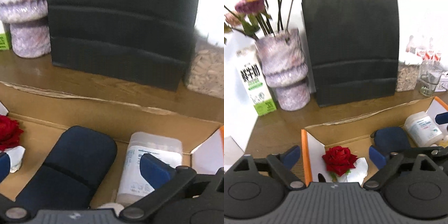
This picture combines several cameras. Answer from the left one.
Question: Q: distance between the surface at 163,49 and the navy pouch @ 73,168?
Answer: 23.2 centimetres

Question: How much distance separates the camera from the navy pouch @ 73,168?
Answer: 20.5 centimetres

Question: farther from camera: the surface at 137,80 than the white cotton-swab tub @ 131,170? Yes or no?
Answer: yes

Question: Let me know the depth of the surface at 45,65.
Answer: 39.3 centimetres

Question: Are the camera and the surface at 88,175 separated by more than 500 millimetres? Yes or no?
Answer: no

